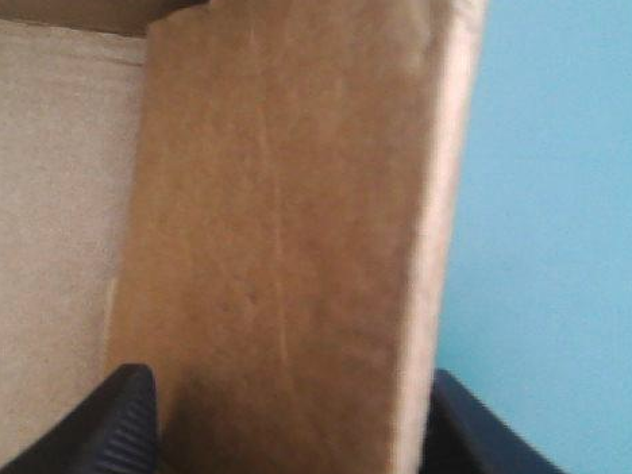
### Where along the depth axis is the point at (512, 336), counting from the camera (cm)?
Approximately 18 cm.

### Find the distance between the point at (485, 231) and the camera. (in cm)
Approximately 18 cm.

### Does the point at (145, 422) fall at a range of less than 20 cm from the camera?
Yes.

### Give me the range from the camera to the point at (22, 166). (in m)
Approximately 0.17 m.

